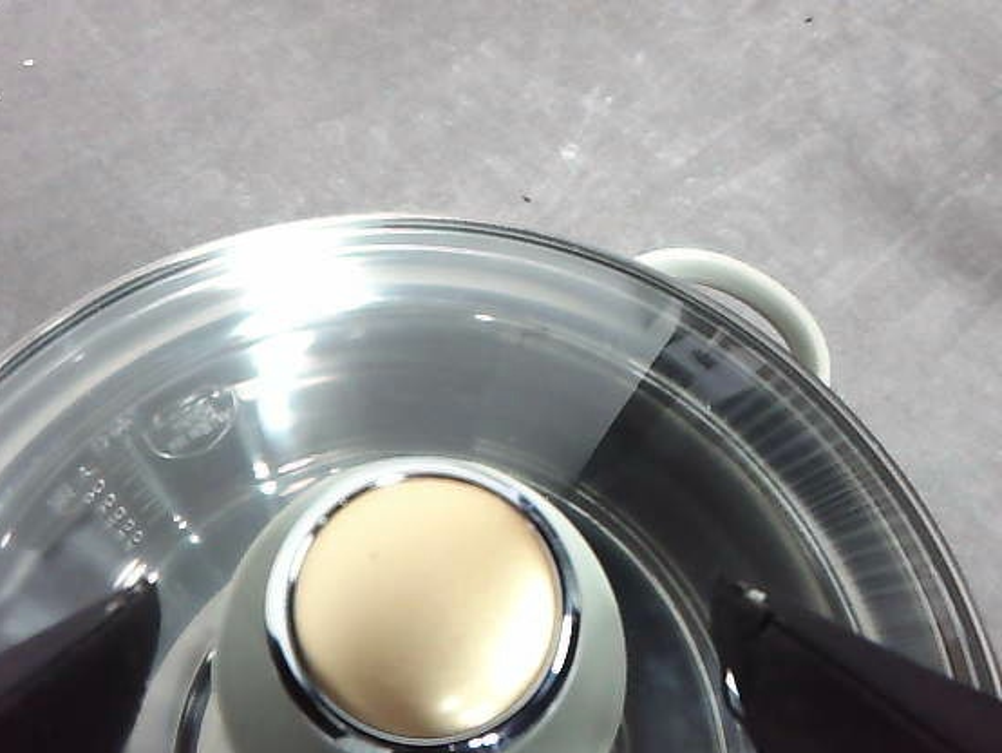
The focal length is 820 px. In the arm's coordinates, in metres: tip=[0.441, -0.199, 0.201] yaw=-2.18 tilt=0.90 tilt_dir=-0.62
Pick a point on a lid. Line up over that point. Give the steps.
Lid: pixel (264, 362)
Where the gripper would land: (436, 601)
Error right in the picture ~ -0.045 m
Error up in the picture ~ 0.086 m
Picture right, in the arm's axes = (cos(yaw), sin(yaw)) = (cos(-2.18), sin(-2.18)) = (-0.572, -0.820)
Picture up, in the arm's axes = (-sin(yaw), cos(yaw)) = (0.820, -0.572)
Move = error right * picture right + error up * picture up = -0.045 * (-0.572, -0.820) + 0.086 * (0.820, -0.572) = (0.096, -0.012) m
Goal = tip + move = (0.441, -0.199) + (0.096, -0.012) = (0.537, -0.211) m
Distance to move = sqrt(0.096**2 + (-0.012)**2) = 0.097 m
Lined up before the move (within 0.02 m)? 0.097 >= 0.02, so no
